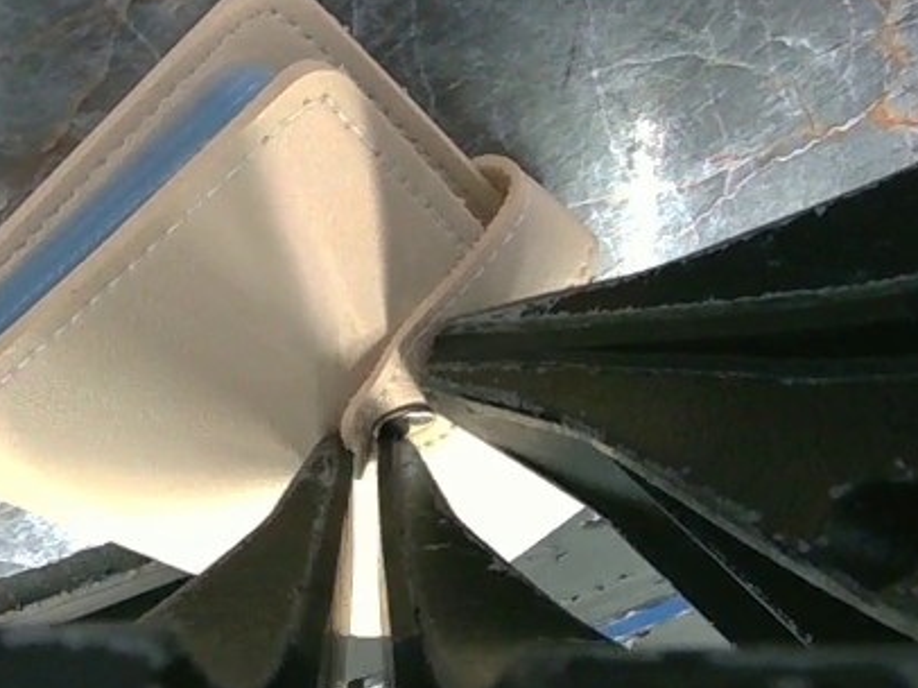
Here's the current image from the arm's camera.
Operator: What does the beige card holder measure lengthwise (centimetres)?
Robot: 7.6 cm.
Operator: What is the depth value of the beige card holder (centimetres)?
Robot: 12.9 cm.
